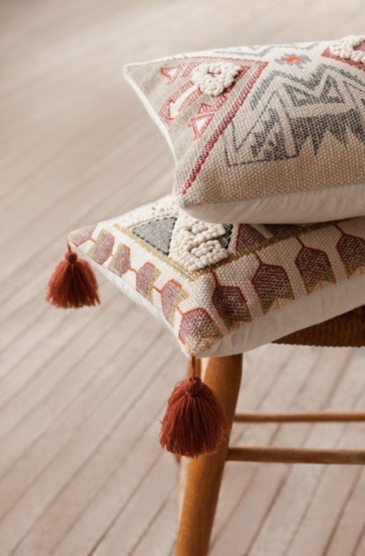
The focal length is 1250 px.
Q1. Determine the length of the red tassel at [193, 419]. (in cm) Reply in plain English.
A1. It's 12 cm long.

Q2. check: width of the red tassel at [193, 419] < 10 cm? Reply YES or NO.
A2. YES.

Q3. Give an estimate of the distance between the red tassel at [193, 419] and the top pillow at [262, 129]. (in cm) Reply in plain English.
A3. approx 37 cm

